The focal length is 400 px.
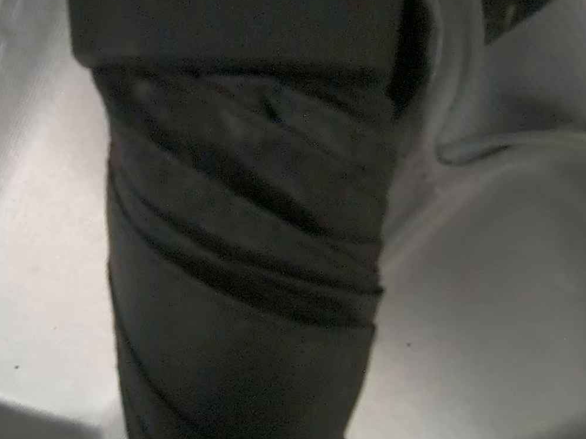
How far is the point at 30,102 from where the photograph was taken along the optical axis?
0.083 m

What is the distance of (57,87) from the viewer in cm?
8.4

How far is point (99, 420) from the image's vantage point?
0.136 m

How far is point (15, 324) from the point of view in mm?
108

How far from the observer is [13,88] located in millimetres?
81

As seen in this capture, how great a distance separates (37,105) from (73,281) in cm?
4.7

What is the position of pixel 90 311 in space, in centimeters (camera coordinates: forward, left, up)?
(11.2, 6.3, -2.6)

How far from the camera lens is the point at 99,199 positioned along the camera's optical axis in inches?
3.81

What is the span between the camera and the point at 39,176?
0.091 metres

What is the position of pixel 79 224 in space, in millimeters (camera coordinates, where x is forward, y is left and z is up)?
(99, 57, -1)

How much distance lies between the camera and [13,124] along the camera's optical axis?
0.084m

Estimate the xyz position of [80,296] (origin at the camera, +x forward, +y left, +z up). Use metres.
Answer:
(0.109, 0.064, -0.022)

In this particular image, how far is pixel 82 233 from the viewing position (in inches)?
3.93
